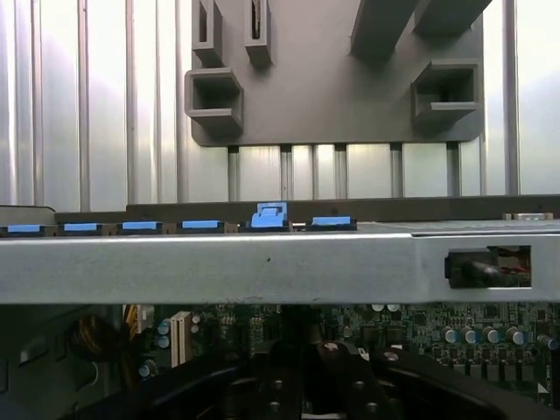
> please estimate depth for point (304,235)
about 8 centimeters
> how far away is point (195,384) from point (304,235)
about 5 centimeters
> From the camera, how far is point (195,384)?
about 9 centimeters
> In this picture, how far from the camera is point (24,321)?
about 16 centimeters
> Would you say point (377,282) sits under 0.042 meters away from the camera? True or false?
false
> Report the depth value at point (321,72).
about 25 centimeters
